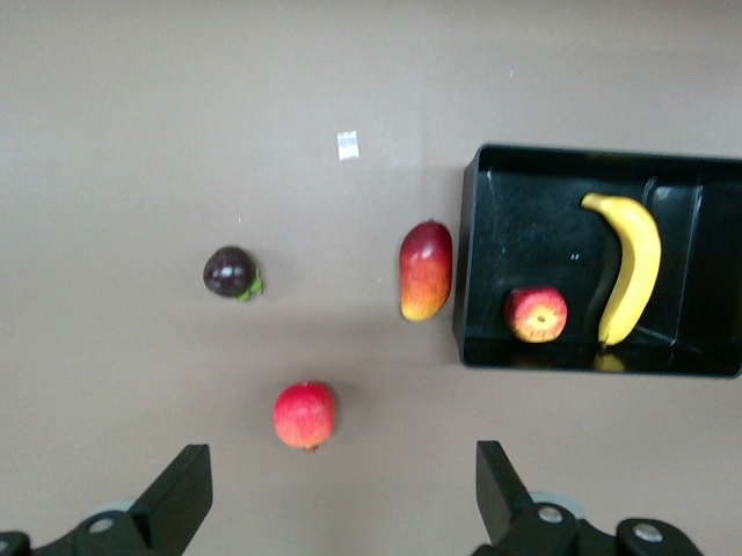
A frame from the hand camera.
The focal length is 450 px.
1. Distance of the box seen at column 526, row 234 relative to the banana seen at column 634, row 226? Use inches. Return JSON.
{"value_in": 4.9}
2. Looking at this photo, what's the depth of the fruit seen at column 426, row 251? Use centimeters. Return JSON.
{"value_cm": 51.2}
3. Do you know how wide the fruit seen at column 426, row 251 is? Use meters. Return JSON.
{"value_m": 0.059}
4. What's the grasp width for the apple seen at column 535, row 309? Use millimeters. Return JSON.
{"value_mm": 71}
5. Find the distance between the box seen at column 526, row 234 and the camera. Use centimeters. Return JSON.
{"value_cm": 57.0}
